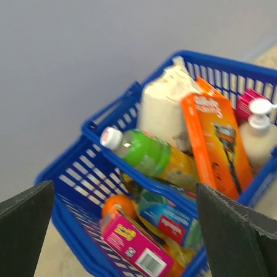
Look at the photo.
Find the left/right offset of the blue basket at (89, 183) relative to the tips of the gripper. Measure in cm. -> 8 cm left.
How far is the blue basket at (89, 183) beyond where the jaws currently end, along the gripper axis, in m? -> 0.18 m.
